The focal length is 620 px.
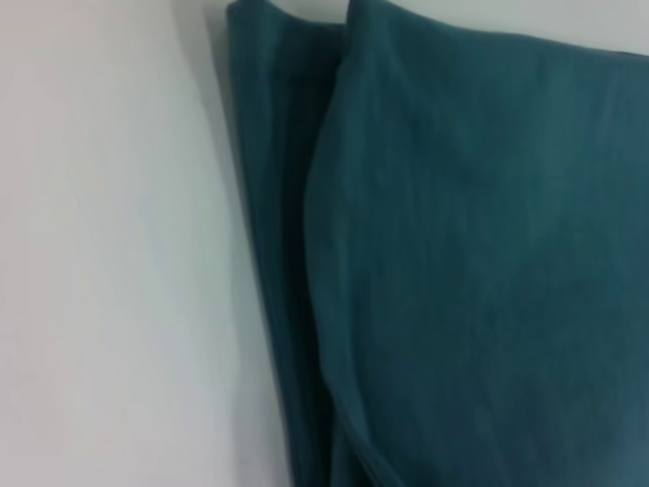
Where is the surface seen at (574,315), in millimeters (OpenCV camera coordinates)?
(106, 28, 259)

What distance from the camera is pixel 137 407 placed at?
0.170 m

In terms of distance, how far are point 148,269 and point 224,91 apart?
6.5 cm

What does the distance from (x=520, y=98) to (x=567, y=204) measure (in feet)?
0.167

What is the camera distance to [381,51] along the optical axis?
23.2cm

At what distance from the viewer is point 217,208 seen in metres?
0.194

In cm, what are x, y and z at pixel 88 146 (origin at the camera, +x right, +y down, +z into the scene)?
(-6.5, -2.9, 17.6)

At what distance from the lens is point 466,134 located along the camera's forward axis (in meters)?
0.247

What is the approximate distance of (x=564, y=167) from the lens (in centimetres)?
27.9

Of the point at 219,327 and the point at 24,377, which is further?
the point at 219,327

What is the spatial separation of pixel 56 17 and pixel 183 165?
0.054 metres

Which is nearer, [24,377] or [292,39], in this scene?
[24,377]

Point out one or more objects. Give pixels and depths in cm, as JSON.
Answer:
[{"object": "shirt", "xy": [477, 264], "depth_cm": 23.5}, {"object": "pale table", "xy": [113, 255], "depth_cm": 17.4}]

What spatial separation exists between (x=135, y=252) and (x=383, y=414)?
0.310ft

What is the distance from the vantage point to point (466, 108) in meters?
0.250

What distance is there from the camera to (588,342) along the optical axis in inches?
10.13

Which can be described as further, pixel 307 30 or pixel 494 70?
pixel 494 70

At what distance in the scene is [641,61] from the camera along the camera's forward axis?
337 mm
